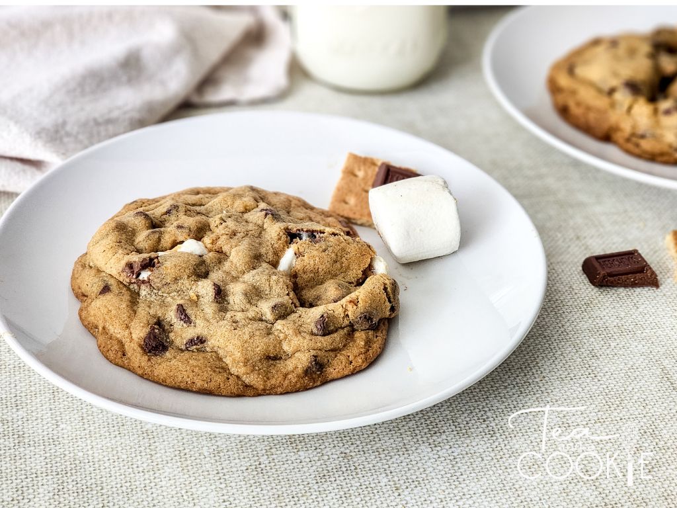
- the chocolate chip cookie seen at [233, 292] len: 10.2 cm.
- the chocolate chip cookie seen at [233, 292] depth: 31.6 cm.
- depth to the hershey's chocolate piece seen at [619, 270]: 36.4 cm.
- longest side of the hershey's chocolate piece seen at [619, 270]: 2.6 cm.
